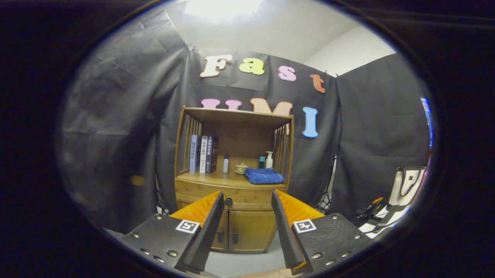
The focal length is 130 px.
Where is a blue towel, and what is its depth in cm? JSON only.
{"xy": [260, 176], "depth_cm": 60.4}
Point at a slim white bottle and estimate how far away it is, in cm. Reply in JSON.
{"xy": [226, 159], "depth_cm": 81.5}
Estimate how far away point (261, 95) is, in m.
0.96
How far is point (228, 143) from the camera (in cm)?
92.5
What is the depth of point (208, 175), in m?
0.68
